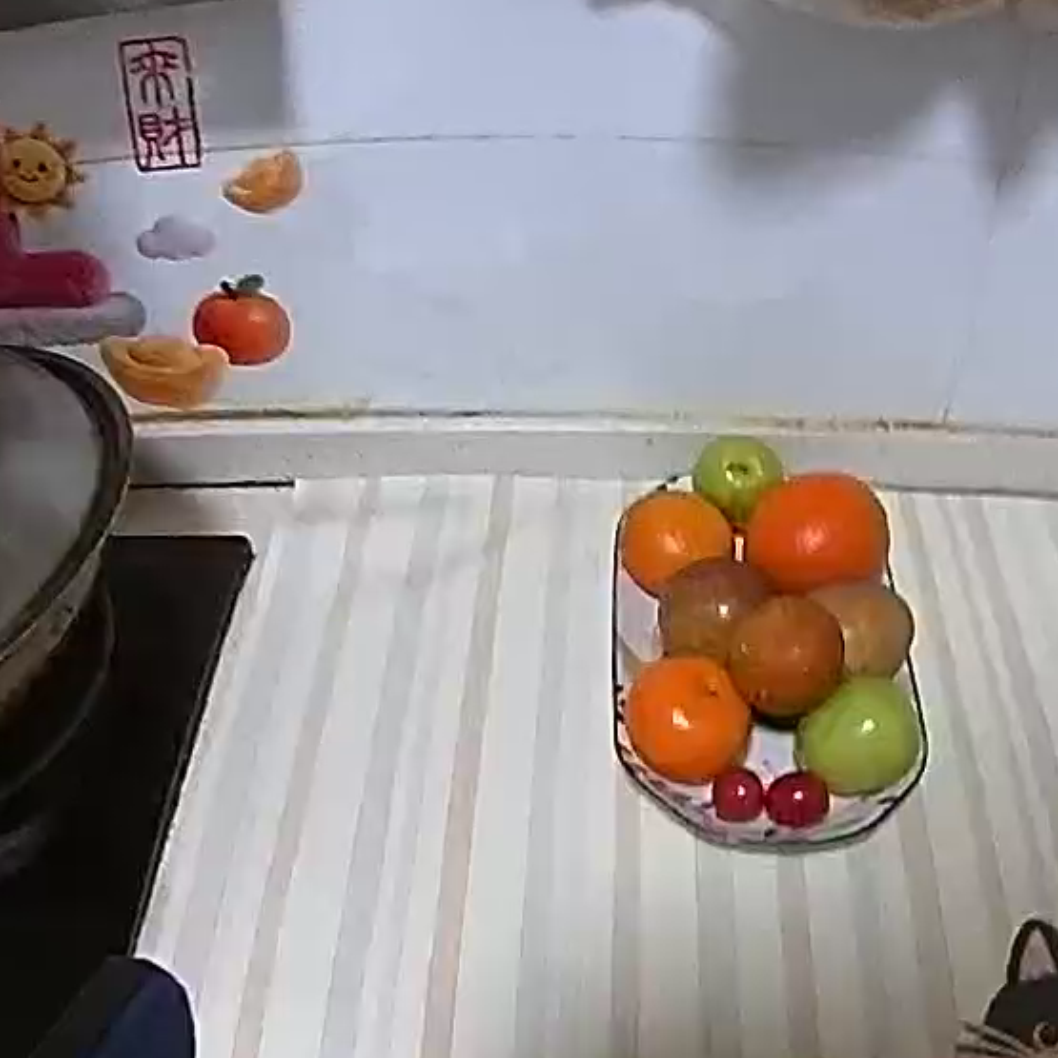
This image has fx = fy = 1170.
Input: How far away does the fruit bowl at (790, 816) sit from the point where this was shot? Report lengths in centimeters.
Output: Somewhere near 54.5 cm.
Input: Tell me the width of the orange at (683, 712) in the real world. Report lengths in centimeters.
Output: Something like 5.5 cm.
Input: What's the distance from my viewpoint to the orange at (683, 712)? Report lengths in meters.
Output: Looks like 0.548 m.
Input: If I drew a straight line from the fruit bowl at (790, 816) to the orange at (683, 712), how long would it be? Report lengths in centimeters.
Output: Best guess: 7.1 cm.
